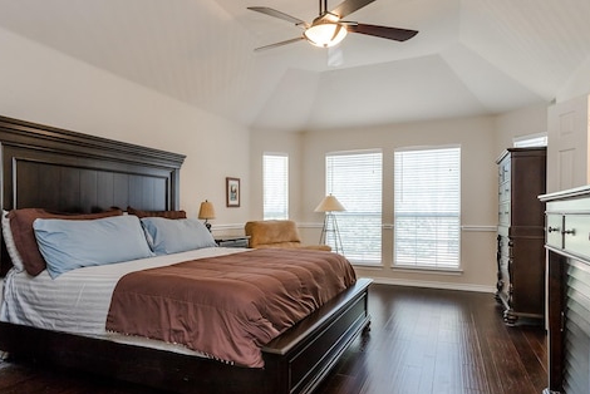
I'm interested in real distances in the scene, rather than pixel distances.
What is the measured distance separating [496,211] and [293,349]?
186 inches

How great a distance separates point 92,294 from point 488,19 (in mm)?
4217

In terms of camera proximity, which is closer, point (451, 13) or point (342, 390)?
point (342, 390)

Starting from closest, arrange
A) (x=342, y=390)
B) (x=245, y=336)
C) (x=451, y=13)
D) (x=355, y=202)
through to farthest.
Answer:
(x=245, y=336)
(x=342, y=390)
(x=451, y=13)
(x=355, y=202)

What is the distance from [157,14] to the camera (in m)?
3.56

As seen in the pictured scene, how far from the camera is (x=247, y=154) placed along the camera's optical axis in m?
6.28

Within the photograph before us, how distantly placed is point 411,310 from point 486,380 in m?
1.87

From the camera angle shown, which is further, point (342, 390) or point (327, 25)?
point (327, 25)

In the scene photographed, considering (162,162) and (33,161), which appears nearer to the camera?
(33,161)

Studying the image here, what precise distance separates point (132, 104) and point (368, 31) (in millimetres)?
2525

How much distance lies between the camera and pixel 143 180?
162 inches

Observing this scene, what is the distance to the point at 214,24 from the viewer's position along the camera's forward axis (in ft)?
13.3

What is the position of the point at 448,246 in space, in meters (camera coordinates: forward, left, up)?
(5.98, -2.30, -0.76)

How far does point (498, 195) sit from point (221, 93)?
393 cm

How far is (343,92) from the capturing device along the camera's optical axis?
584 centimetres

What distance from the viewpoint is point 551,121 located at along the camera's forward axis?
12.3 ft

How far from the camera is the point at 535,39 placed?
3845 millimetres

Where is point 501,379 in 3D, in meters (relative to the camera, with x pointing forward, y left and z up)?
(2.69, -1.41, -1.26)

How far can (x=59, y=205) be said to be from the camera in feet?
10.4

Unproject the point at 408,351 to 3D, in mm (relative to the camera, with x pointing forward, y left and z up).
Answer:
(3187, -925, -1278)

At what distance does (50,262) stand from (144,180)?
1.74m

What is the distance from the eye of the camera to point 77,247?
2616 millimetres

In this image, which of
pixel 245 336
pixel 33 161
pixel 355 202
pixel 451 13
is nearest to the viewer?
pixel 245 336
